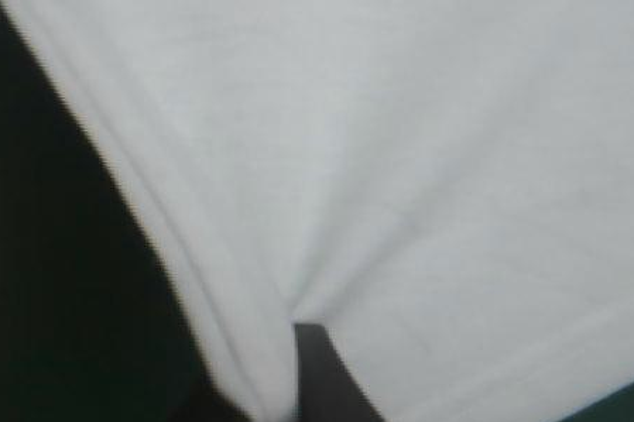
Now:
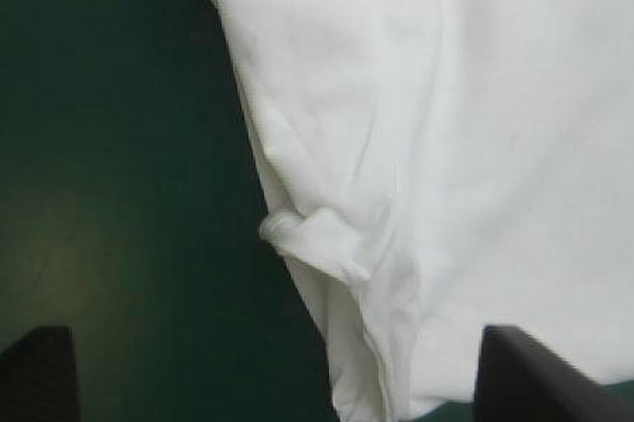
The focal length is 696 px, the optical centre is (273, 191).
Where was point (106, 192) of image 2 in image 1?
out of view
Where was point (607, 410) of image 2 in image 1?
on the gripper
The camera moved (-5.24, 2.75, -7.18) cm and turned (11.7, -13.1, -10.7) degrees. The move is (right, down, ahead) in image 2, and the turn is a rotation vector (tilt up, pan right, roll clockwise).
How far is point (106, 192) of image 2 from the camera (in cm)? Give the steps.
In image 1: out of view, so can't triangulate
Depth by eye ≈ 28.1 cm
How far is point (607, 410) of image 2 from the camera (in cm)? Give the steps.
In image 1: it moves with the camera, so can't triangulate
Depth by eye ≈ 8.9 cm
